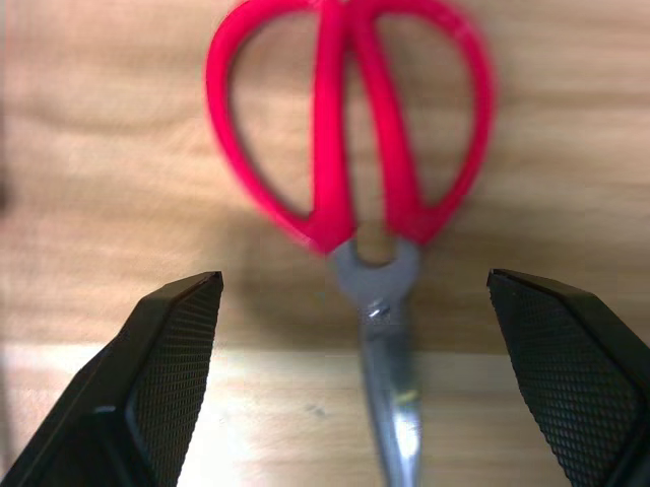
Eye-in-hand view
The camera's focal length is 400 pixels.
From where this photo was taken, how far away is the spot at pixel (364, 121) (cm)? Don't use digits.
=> twelve centimetres
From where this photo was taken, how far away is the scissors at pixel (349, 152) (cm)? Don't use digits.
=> twelve centimetres
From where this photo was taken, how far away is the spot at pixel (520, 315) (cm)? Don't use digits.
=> nine centimetres
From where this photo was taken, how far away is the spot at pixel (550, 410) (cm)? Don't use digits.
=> eight centimetres
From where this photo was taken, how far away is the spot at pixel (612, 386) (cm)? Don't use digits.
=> six centimetres
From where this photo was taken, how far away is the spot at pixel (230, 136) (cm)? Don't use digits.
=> twelve centimetres
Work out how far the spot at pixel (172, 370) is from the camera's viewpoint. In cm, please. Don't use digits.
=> seven centimetres
